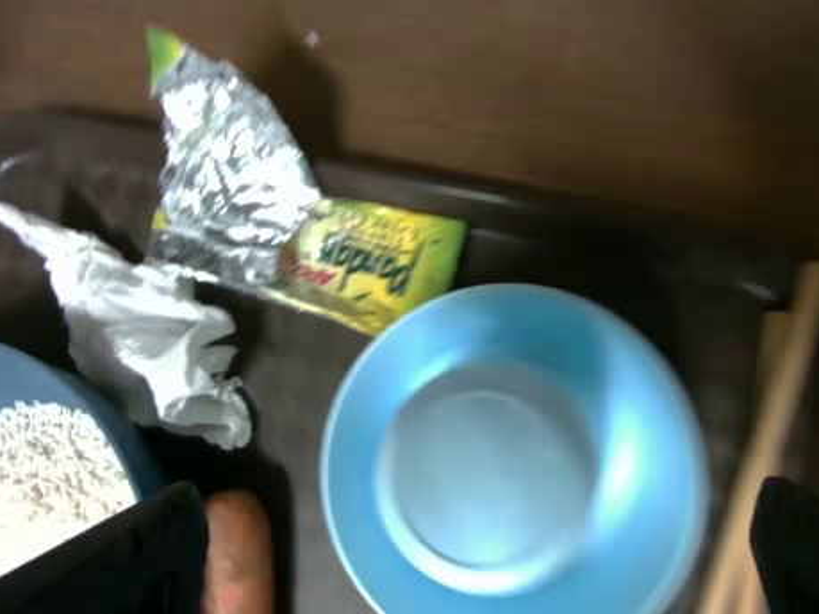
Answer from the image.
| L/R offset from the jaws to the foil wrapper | 93 millimetres to the left |
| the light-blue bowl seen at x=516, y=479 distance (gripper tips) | 49 millimetres |
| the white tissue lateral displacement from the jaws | 130 millimetres to the left |
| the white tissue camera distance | 231 millimetres |
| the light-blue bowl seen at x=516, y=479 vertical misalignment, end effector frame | 23 millimetres down |
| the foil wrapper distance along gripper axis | 163 millimetres |
